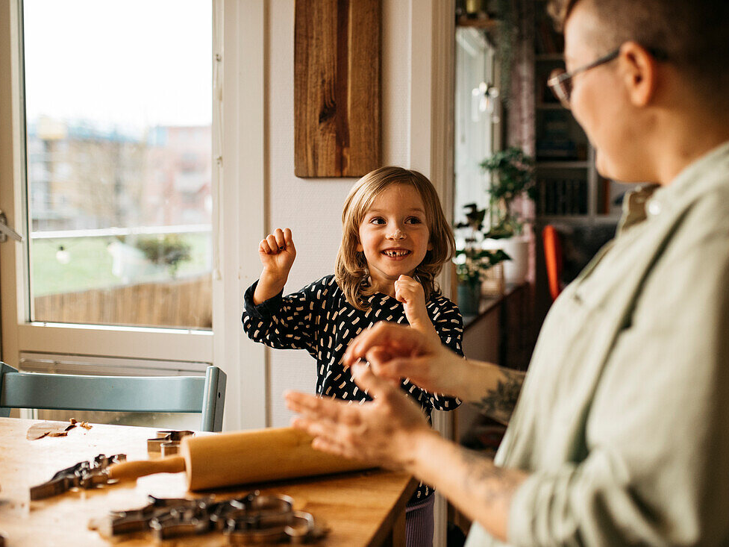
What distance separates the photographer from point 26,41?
8.36ft

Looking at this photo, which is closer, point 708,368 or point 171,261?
point 708,368

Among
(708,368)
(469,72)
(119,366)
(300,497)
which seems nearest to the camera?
(708,368)

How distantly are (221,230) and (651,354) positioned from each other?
189 centimetres

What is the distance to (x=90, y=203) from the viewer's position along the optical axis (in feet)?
8.52

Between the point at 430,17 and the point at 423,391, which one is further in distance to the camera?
the point at 430,17

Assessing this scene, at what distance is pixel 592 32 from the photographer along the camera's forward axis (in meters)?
0.70

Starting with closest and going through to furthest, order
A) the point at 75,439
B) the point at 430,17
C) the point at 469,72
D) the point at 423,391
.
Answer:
the point at 75,439
the point at 423,391
the point at 430,17
the point at 469,72

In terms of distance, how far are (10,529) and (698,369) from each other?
792mm

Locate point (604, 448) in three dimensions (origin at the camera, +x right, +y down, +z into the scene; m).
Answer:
(0.21, 0.15, 0.59)

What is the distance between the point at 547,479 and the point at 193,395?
3.32 feet

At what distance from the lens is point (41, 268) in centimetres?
262

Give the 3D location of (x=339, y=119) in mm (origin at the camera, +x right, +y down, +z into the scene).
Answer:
(-73, -458, 2046)

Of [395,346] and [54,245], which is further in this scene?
[54,245]

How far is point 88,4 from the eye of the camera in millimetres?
2527

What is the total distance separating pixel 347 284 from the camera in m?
1.66

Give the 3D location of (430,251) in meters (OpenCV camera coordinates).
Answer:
(0.16, -0.06, 1.72)

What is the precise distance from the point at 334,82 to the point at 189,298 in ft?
3.10

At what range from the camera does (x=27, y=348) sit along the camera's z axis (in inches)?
101

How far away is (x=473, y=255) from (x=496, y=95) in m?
1.72

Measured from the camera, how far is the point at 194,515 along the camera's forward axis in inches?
32.8

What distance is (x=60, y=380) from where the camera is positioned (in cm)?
156

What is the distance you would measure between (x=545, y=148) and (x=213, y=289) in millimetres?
4009
